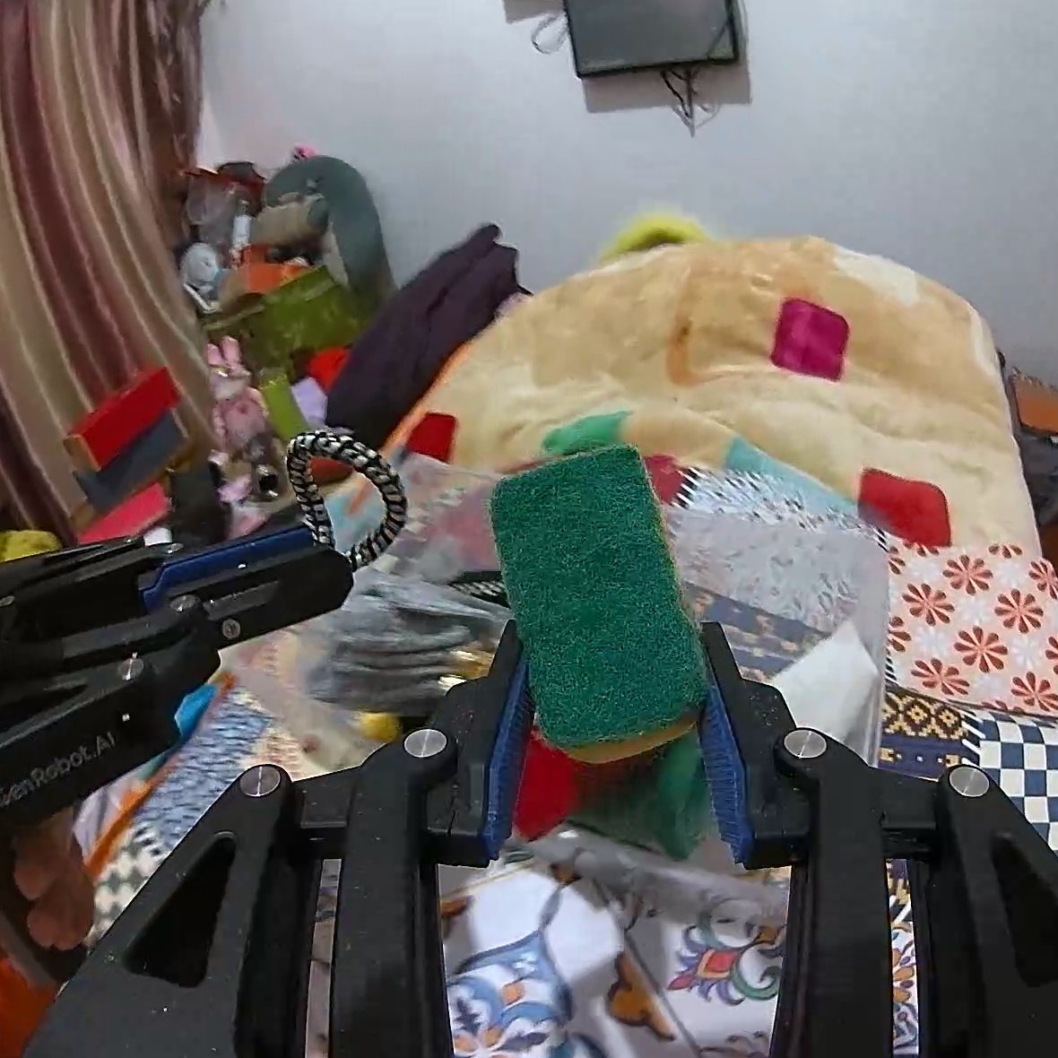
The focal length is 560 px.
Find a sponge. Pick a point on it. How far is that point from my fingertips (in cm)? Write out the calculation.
Where the fingertips would meet: pixel (612, 658), depth ≈ 12.9 cm
Sponge: pixel (591, 581), depth ≈ 11.2 cm
Forward = object depth - fingertip depth = 11.2 - 12.9 = -1.7 cm
Right of the fingertips ≈ -0.4 cm
Down from the fingertips ≈ -2.1 cm
Distance = √(forward² + right² + down²) = √((-1.7)² + (-0.4)² + (-2.1)²) = 2.7 cm
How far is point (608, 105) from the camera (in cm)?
114.7
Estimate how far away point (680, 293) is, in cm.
62.5
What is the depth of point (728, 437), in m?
0.461
